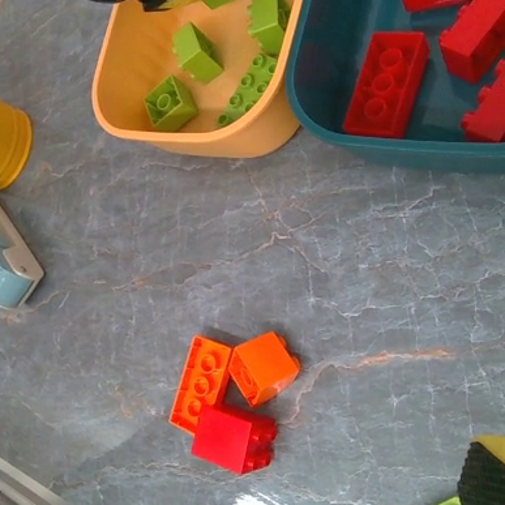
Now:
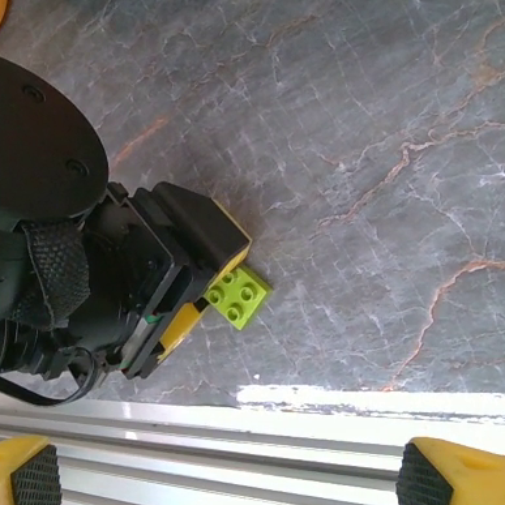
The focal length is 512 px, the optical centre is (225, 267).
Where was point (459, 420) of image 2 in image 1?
out of view
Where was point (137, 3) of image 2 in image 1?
[464, 217]
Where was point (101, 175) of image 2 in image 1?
moved
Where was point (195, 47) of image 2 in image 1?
out of view
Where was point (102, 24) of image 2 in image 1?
[406, 214]
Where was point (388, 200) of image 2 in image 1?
out of view
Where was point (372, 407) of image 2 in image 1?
out of view
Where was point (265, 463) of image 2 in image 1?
out of view
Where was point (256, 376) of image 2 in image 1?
out of view
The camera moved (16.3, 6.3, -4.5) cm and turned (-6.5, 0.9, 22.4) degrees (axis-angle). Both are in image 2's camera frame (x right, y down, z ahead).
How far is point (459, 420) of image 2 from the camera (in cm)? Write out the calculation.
Match in image 1: out of view, so can't triangulate
Depth: about 25.7 cm
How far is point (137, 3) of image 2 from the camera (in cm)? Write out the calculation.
Match in image 1: (464, 217)
Lens distortion: small
Without the rotation = (464, 217) rotated by (6.5, -0.9, -22.4) degrees = (412, 71)
Shift in x = 412 - 137 = 275 px
Pixels from centre = 412 - 225 = 187 px
Depth = (focal length * move right - pixels from centre * move ahead) / shift = (512 * 16.3 - 187 * (-4.5)) / 275 = (8345.6 - (-841.5)) / 275 = 9187.1 / 275 = 33.4 cm
